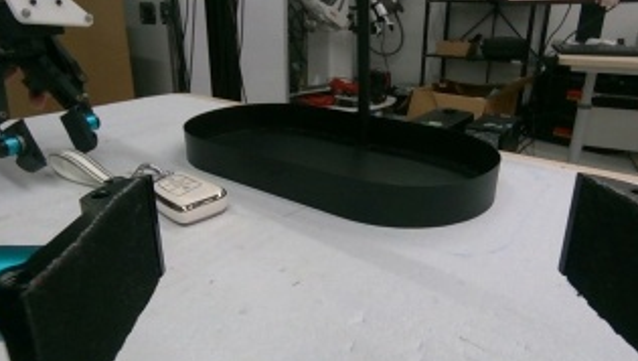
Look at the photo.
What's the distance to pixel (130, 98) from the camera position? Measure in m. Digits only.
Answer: 2.2
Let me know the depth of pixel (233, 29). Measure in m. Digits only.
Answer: 1.5
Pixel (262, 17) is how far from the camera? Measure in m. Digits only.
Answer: 2.7
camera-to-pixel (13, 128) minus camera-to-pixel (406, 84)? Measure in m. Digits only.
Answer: -3.3
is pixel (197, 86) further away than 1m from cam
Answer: Yes.
